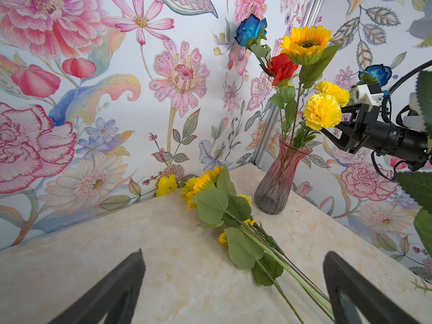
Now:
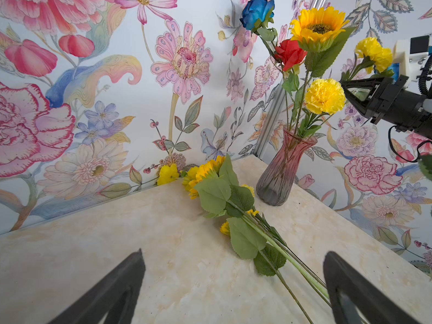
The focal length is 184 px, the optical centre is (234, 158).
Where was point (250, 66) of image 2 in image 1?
[246, 79]
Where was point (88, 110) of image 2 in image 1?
[89, 127]
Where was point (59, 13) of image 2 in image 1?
[63, 39]
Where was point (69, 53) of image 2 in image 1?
[72, 75]
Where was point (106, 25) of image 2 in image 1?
[106, 48]
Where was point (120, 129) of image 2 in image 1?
[120, 143]
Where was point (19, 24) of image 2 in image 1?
[25, 51]
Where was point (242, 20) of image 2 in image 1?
[236, 38]
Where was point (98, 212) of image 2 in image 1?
[98, 225]
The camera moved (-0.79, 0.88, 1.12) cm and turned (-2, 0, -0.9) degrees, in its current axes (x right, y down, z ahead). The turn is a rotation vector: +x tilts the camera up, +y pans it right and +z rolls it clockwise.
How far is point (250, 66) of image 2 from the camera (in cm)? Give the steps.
In image 1: (246, 79)
Lens distortion: small, but non-square pixels can throw off triangulation
Depth by eye ≈ 56.0 cm
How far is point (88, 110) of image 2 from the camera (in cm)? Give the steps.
In image 1: (89, 127)
Lens distortion: small
With the camera's turn undone = (89, 127) rotated by (2, 0, 0.9) degrees = (89, 118)
Parallax in y = 118 - 110 = 8 px, too small to triangulate
Depth by eye ≈ 30.4 cm
